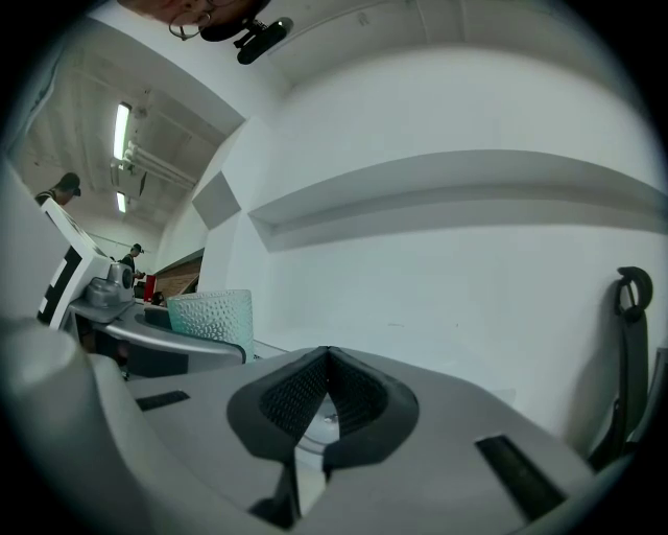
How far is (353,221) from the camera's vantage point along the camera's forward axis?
0.555 meters

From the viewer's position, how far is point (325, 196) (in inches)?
21.14

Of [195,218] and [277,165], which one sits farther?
[195,218]

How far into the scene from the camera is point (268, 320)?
646mm

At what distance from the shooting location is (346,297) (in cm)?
50.6

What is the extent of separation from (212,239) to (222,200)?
0.786 feet

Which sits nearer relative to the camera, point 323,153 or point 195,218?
point 323,153

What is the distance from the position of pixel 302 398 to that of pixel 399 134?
589 millimetres

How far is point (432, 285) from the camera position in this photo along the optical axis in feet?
1.289

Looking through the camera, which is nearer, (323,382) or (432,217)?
(323,382)

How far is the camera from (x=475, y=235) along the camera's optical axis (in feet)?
1.176

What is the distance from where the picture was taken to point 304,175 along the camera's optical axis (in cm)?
50.2

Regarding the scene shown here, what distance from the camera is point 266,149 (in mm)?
722

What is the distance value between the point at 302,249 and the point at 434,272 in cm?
48.6

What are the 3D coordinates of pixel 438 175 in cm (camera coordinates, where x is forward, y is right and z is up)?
(37.8, 31.5, 27.4)

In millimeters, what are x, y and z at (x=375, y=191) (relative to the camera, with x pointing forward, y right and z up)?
(495, 144, 256)

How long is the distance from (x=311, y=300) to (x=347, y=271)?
17.0cm

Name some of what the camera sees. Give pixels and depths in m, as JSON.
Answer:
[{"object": "cup", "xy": [211, 318], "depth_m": 0.089}]
